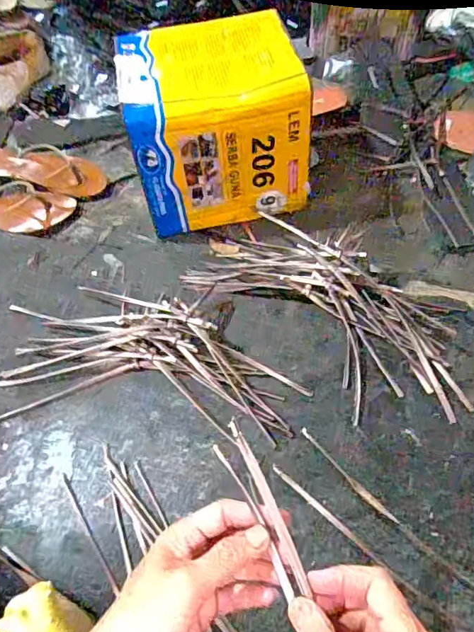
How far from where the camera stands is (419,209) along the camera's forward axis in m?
0.837

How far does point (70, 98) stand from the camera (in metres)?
1.013

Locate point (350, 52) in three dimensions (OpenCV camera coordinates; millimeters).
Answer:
(245, -570, 1090)

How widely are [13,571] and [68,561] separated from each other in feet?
0.253

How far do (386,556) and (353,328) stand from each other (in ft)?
0.889

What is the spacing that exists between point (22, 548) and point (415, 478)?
0.442m

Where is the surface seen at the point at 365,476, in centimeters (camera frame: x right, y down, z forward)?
(14.7, 18.4, 57.2)

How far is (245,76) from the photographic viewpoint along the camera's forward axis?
0.688 metres

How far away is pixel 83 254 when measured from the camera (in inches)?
31.77

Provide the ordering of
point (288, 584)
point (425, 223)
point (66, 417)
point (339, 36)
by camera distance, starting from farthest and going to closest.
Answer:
point (339, 36), point (425, 223), point (66, 417), point (288, 584)

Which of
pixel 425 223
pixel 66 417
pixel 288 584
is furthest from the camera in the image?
pixel 425 223

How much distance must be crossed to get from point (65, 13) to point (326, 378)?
38.67 inches

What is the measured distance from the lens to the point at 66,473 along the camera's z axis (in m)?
0.592

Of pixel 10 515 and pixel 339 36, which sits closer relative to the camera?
pixel 10 515

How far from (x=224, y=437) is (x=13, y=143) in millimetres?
737

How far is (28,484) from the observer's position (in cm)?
58.8

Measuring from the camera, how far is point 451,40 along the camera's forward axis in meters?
1.016

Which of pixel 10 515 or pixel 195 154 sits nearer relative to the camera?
pixel 10 515

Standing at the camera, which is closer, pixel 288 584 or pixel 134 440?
pixel 288 584

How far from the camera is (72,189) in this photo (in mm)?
889

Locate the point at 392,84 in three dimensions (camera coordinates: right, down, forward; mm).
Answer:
(319, -474, 1030)

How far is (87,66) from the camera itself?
104.4 centimetres

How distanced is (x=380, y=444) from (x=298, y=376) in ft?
0.415
